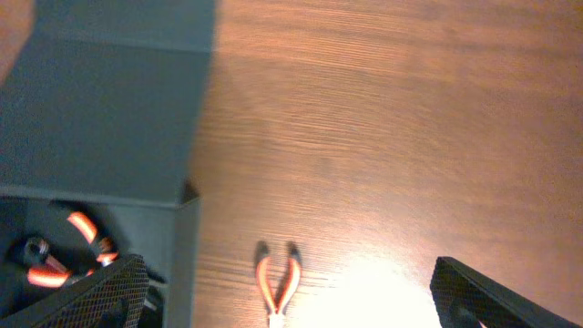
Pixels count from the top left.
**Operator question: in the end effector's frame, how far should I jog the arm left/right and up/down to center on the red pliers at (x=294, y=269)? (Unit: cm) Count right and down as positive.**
0.6, 18.8

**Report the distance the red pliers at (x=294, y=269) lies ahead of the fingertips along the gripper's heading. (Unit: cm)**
19.4

